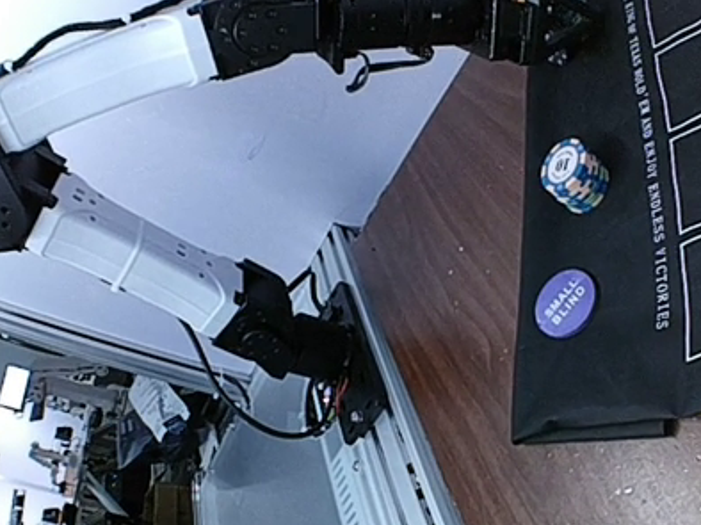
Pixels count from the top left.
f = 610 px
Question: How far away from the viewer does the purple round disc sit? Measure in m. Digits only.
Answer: 0.387

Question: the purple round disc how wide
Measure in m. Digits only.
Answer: 0.047

